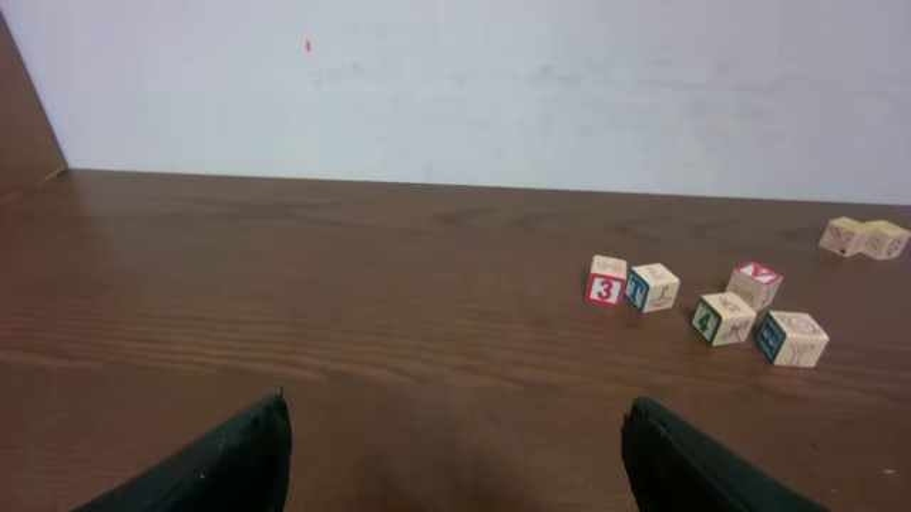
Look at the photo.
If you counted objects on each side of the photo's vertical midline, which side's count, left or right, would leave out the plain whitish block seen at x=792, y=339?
Left.
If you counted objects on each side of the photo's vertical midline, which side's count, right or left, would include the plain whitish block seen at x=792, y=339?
Right.
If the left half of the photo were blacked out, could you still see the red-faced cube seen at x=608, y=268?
Yes.
